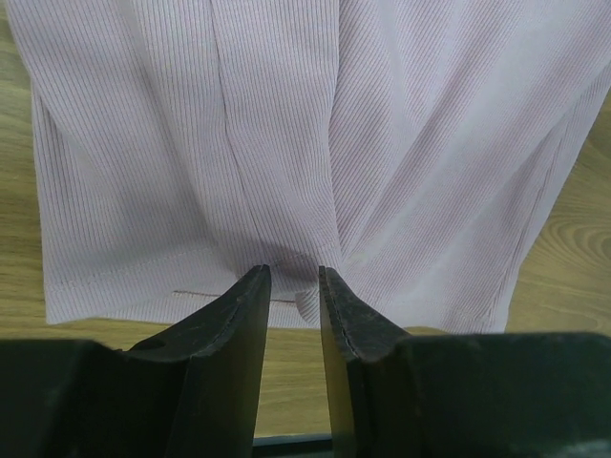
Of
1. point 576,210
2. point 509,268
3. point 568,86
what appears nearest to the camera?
point 568,86

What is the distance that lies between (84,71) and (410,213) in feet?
0.520

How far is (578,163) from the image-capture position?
24.2cm

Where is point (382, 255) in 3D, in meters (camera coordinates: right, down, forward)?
(0.042, 0.012, 0.213)

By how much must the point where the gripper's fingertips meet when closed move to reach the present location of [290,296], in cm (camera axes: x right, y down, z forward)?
(-0.3, 1.7, 4.9)

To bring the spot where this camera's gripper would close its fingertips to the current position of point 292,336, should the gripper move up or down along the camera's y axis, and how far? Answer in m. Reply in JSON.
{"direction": "down", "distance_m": 0.043}

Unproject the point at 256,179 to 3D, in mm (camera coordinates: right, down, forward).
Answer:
(-20, -21, 146)

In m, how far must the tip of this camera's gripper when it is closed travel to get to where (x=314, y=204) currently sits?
0.031

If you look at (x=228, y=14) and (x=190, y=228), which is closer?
(x=228, y=14)

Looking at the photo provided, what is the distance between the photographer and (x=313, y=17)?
0.133m

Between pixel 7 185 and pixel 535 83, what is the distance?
0.797 ft

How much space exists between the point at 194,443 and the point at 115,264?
11.0cm

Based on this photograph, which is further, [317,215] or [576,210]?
[576,210]

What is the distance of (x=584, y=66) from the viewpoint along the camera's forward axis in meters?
0.200

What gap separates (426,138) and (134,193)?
0.136 m

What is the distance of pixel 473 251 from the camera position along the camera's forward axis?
0.232m

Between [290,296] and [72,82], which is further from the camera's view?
[290,296]

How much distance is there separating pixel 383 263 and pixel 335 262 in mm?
56

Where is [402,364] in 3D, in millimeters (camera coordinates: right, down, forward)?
(9, 12, 35)

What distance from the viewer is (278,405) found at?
9.37 inches

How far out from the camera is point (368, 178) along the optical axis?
0.547ft

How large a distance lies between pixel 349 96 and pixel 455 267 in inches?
5.43

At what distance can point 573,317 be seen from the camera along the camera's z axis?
32.7 cm

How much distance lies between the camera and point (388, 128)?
158mm

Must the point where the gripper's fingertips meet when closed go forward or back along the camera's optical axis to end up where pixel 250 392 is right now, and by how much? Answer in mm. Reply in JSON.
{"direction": "back", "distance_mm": 46}

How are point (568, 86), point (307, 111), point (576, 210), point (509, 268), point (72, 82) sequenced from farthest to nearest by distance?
1. point (576, 210)
2. point (509, 268)
3. point (568, 86)
4. point (307, 111)
5. point (72, 82)

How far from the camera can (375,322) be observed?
89mm
